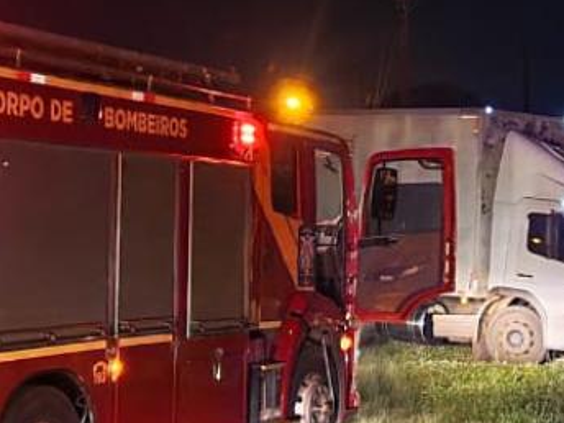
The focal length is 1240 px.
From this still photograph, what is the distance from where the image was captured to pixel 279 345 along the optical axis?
990 cm

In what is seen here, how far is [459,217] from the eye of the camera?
710 inches

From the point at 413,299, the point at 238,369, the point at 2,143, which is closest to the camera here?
the point at 2,143

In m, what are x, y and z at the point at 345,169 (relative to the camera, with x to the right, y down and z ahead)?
(0.58, -0.38, 11.27)

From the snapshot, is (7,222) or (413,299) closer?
(7,222)

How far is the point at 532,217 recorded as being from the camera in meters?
17.8

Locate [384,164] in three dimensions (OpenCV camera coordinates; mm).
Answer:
(1452, -662, 17487)

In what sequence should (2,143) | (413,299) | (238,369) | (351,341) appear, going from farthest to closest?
(413,299), (351,341), (238,369), (2,143)

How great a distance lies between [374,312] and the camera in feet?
58.9

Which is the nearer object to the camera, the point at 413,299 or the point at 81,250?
the point at 81,250

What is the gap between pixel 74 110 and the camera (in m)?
7.57

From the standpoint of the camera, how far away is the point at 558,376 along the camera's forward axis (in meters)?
15.9

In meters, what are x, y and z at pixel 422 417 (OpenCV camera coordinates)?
(1.37, 2.02, 12.07)

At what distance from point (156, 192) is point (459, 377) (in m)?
8.54

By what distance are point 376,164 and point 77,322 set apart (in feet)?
34.7

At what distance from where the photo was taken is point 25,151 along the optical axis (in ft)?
23.6

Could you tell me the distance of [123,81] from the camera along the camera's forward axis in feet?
26.6

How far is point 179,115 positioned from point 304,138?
85.0 inches

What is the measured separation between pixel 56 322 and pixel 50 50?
1.63 meters

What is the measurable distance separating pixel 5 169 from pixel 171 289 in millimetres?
1761

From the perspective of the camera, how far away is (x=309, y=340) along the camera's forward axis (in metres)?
10.5

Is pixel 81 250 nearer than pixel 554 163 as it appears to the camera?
Yes

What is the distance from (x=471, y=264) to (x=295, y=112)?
27.6ft
